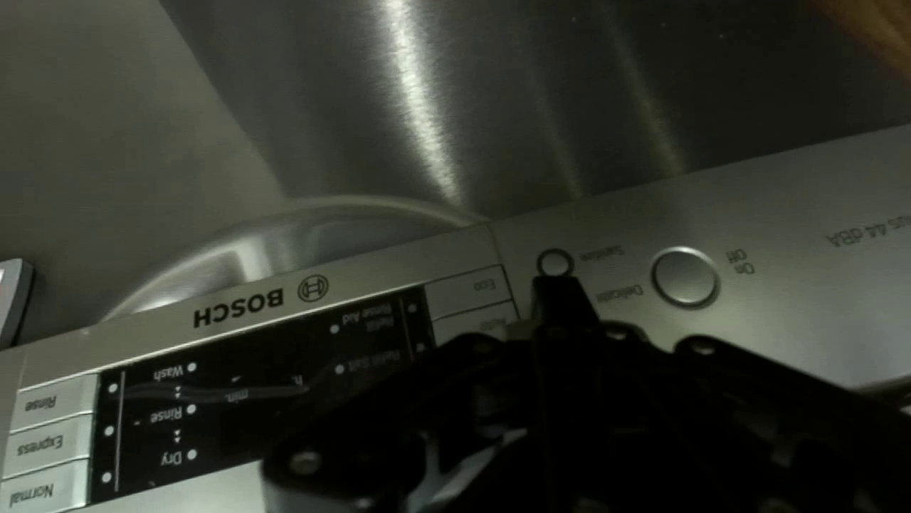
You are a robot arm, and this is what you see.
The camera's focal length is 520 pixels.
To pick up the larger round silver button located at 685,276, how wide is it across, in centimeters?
about 2.3 centimeters
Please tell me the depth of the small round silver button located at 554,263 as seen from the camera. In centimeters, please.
about 18.7 centimeters
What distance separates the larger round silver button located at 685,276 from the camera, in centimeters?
about 18.1 centimeters
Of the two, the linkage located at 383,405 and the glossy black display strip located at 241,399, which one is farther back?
the glossy black display strip
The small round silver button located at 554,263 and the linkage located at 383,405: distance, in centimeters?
about 10.4 centimeters
